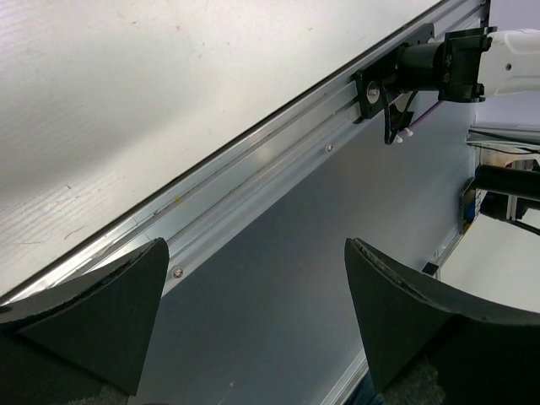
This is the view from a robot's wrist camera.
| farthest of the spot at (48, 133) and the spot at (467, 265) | The spot at (467, 265). |
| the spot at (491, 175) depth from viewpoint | 80.7 cm. |
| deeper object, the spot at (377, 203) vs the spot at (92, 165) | The spot at (377, 203). |
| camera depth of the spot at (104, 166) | 25.9 cm. |
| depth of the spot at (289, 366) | 50.0 cm. |
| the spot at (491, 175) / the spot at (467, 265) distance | 192.1 cm. |
